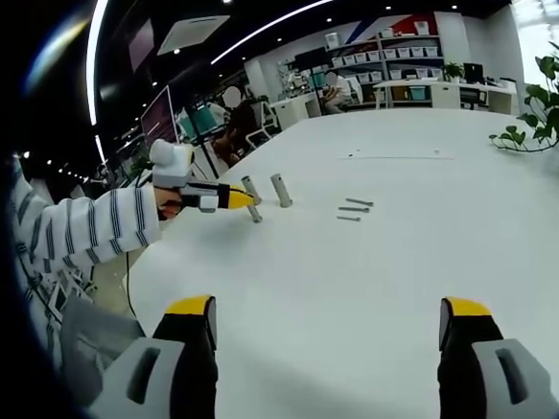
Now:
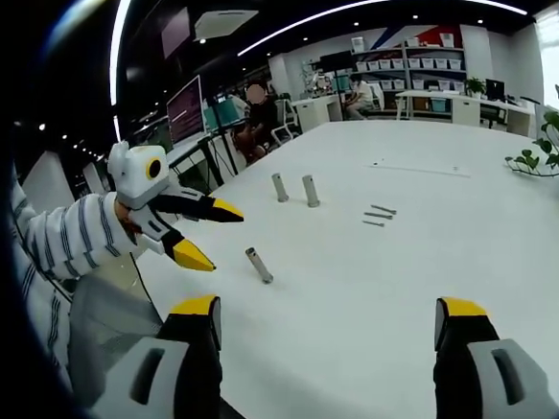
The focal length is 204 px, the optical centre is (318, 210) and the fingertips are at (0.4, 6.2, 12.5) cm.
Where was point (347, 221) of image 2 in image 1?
[322, 219]
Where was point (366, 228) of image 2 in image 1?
[341, 224]
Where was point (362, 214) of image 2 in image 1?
[337, 209]
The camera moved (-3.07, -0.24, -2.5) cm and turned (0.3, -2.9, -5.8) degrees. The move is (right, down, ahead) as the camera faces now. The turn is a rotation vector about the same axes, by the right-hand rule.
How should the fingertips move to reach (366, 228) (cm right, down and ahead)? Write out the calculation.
In image 1: (341, 224)
Lens distortion: small
Without the rotation = (341, 224) rotated by (-0.3, 2.9, 5.8) degrees = (350, 228)
Shift in x = 350 - 366 = -16 px
Pixels from centre = 350 - 318 = 32 px
Depth = (focal length · move right - pixels from centre · move ahead) / shift = (204 · (-3.07) - 32 · (-2.5)) / (-16) = (-626.28 - (-80)) / (-16) = -546.28 / (-16) = 34.1 cm
Right of the camera ≈ 8.2 cm
Down from the camera ≈ 3.0 cm
Offset = (right, down, depth) - fingertips = (8.2, 3.0, 34.1) - (0.4, 6.2, 12.5) = (7.8, -3.2, 21.6) cm
Between the fingers? no
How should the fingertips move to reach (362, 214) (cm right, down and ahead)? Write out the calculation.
In image 1: (337, 209)
Lens distortion: small
Without the rotation = (337, 209) rotated by (-0.3, 2.9, 5.8) degrees = (347, 213)
Shift in x = 347 - 362 = -15 px
Pixels from centre = 347 - 318 = 29 px
Depth = (focal length · move right - pixels from centre · move ahead) / shift = (204 · (-3.07) - 29 · (-2.5)) / (-15) = (-626.28 - (-72.5)) / (-15) = -553.78 / (-15) = 36.9 cm
Right of the camera ≈ 8.2 cm
Down from the camera ≈ 0.6 cm
Offset = (right, down, depth) - fingertips = (8.2, 0.6, 36.9) - (0.4, 6.2, 12.5) = (7.8, -5.6, 24.4) cm
Between the fingers? no
